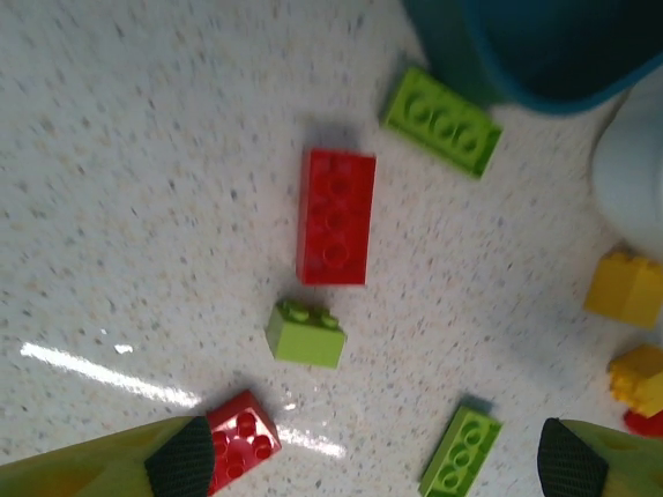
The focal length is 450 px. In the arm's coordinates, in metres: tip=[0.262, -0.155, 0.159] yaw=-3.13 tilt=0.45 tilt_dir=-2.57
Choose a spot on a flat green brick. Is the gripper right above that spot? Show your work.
Flat green brick: pixel (459, 452)
Spot straight below the gripper: (263, 278)
Offset right in the image ≈ 0.113 m
Offset up in the image ≈ -0.120 m
Image right, in the arm's axes = (cos(yaw), sin(yaw)) = (cos(-3.13), sin(-3.13)) = (-1.000, -0.012)
Image up, in the arm's axes = (-sin(yaw), cos(yaw)) = (0.012, -1.000)
Move = offset right × image right + offset up × image up = 0.113 × (-1.000, -0.012) + (-0.120) × (0.012, -1.000) = (-0.114, 0.119) m
Target = tip + move = (0.262, -0.155) + (-0.114, 0.119) = (0.148, -0.036) m
Distance to move = √((-0.114)² + 0.119²) = 0.165 m
Lined up (within 0.02 m)? 0.165 ≥ 0.02, so no
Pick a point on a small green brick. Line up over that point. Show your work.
Small green brick: pixel (305, 333)
Spot straight below the gripper: (263, 278)
Offset right in the image ≈ 0.013 m
Offset up in the image ≈ -0.020 m
Image right, in the arm's axes = (cos(yaw), sin(yaw)) = (cos(-3.13), sin(-3.13)) = (-1.000, -0.012)
Image up, in the arm's axes = (-sin(yaw), cos(yaw)) = (0.012, -1.000)
Move = offset right × image right + offset up × image up = 0.013 × (-1.000, -0.012) + (-0.020) × (0.012, -1.000) = (-0.013, 0.020) m
Target = tip + move = (0.262, -0.155) + (-0.013, 0.020) = (0.249, -0.135) m
Distance to move = √((-0.013)² + 0.020²) = 0.024 m
Lined up to begin with (within 0.02 m)? 0.024 ≥ 0.02, so no
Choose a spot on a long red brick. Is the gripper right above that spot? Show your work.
Long red brick: pixel (335, 216)
Spot straight below the gripper: (263, 278)
Offset right in the image ≈ 0.031 m
Offset up in the image ≈ 0.033 m
Image right, in the arm's axes = (cos(yaw), sin(yaw)) = (cos(-3.13), sin(-3.13)) = (-1.000, -0.012)
Image up, in the arm's axes = (-sin(yaw), cos(yaw)) = (0.012, -1.000)
Move = offset right × image right + offset up × image up = 0.031 × (-1.000, -0.012) + 0.033 × (0.012, -1.000) = (-0.031, -0.033) m
Target = tip + move = (0.262, -0.155) + (-0.031, -0.033) = (0.231, -0.188) m
Distance to move = √((-0.031)² + (-0.033)²) = 0.045 m
Lined up (within 0.02 m)? 0.045 ≥ 0.02, so no
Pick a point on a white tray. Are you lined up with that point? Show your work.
White tray: pixel (647, 195)
Spot straight below the gripper: (263, 278)
Offset right in the image ≈ 0.198 m
Offset up in the image ≈ 0.041 m
Image right, in the arm's axes = (cos(yaw), sin(yaw)) = (cos(-3.13), sin(-3.13)) = (-1.000, -0.012)
Image up, in the arm's axes = (-sin(yaw), cos(yaw)) = (0.012, -1.000)
Move = offset right × image right + offset up × image up = 0.198 × (-1.000, -0.012) + 0.041 × (0.012, -1.000) = (-0.198, -0.043) m
Target = tip + move = (0.262, -0.155) + (-0.198, -0.043) = (0.064, -0.198) m
Distance to move = √((-0.198)² + (-0.043)²) = 0.203 m
Lined up (within 0.02 m)? 0.203 ≥ 0.02, so no
